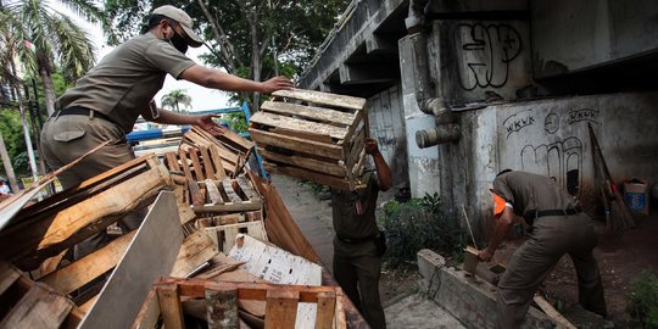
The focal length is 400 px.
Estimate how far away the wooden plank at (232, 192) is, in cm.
374.2
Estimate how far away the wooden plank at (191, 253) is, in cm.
223.6
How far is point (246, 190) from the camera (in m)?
3.912
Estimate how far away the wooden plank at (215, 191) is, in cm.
369.0
